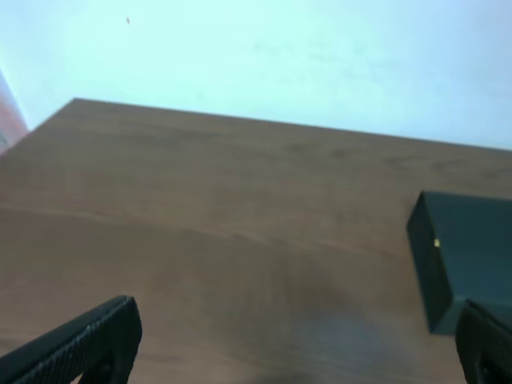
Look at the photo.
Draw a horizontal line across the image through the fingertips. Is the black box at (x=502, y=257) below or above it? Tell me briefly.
The black box at (x=502, y=257) appears above the fingertips in the image.

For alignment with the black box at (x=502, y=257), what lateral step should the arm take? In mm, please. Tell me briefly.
Best guess: 252 mm right.

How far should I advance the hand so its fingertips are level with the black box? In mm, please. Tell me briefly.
I'd say 271 mm.

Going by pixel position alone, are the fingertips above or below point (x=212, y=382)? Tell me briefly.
The fingertips appear above point (x=212, y=382) in the picture.

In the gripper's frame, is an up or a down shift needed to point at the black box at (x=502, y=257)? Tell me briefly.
Shift down.

